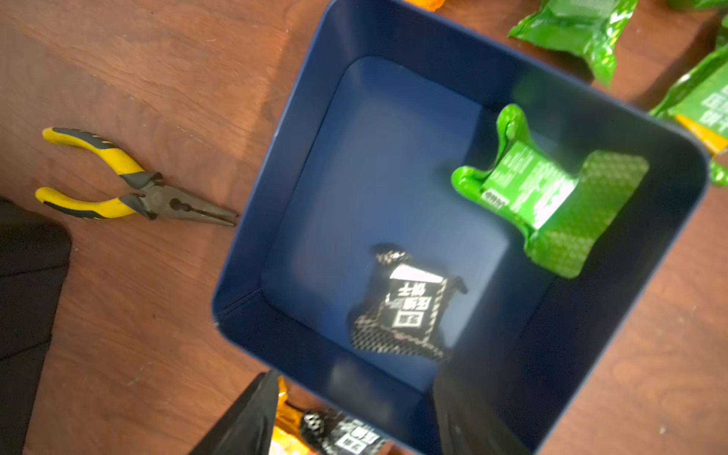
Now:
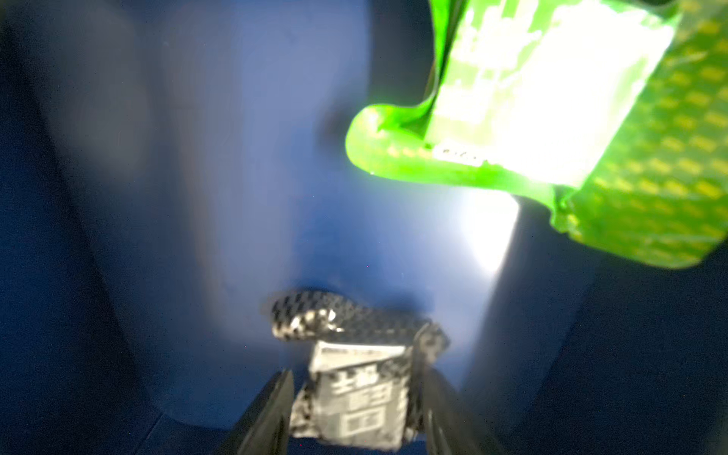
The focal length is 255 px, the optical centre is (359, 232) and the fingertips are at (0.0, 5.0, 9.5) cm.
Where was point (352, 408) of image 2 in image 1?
[405, 308]
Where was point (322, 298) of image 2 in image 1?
[403, 250]
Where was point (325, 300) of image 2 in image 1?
[404, 251]
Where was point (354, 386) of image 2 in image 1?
[410, 293]
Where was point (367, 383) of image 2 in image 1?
[418, 294]
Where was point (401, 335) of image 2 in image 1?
[442, 275]
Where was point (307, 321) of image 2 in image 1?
[394, 257]
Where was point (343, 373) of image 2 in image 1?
[407, 283]
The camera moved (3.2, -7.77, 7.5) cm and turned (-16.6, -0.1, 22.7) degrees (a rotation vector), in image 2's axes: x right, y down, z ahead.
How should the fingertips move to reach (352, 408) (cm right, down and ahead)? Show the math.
In image 1: (405, 308)
Lens distortion: small
Corrected for the turn = (405, 308) rotated by (16.6, 0.1, -22.7) degrees = (415, 211)
Parallax in y = 211 − 408 = -197 px
Pixels from centre = 211 − 232 = -21 px
Depth = (focal length × move down − pixels from centre × move ahead) ÷ parallax = (255 × (-7.77) − (-21) × 7.5) ÷ (-197) = (-1981.35 − (-157.5)) ÷ (-197) = -1823.85 ÷ (-197) = 9.3 cm
Right of the camera ≈ -0.3 cm
Down from the camera ≈ 6.0 cm
From the fingertips = (right, down, depth) − fingertips = (-0.3, 6.0, 9.3) − (0.0, 5.0, 9.5) = (-0.3, 1.0, -0.2) cm
Is that point where the fingertips would close? yes
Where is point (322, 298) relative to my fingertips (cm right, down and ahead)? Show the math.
In image 1: (403, 250)
Lens distortion: small
Corrected for the turn = (403, 250) rotated by (16.6, 0.1, -22.7) degrees = (394, 158)
Parallax in y = 158 − 298 = -140 px
Pixels from centre = 158 − 232 = -74 px
Depth = (focal length × move down − pixels from centre × move ahead) ÷ parallax = (255 × (-7.77) − (-74) × 7.5) ÷ (-140) = (-1981.35 − (-555)) ÷ (-140) = -1426.35 ÷ (-140) = 10.2 cm
Right of the camera = (x − centre x) × depth ÷ focal length = (322 − 359) × 10.2 ÷ 255 = -1.5 cm
Down from the camera = (y − centre y) × depth ÷ focal length = (298 − 232) × 10.2 ÷ 255 = 2.6 cm
From the fingertips = (right, down, depth) − fingertips = (-1.5, 2.6, 10.2) − (0.0, 5.0, 9.5) = (-1.5, -2.4, 0.7) cm
Is that point where the fingertips would close? no
